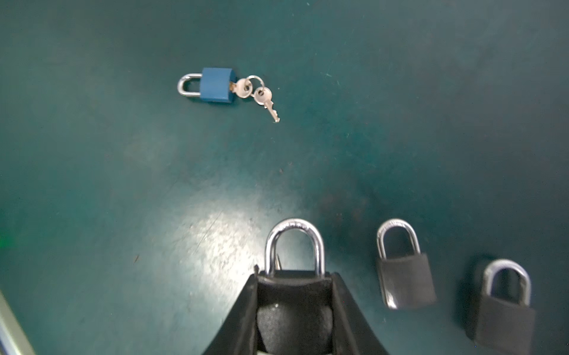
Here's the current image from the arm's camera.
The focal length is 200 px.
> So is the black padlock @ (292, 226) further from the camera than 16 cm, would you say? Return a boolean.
False
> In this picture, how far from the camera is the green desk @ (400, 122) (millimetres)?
149 mm.
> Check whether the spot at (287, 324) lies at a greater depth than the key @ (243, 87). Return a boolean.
False
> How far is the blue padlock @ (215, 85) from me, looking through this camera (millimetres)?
158 mm.
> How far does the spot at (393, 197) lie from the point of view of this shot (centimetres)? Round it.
14 cm.
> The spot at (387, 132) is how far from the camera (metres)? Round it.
0.15 m.
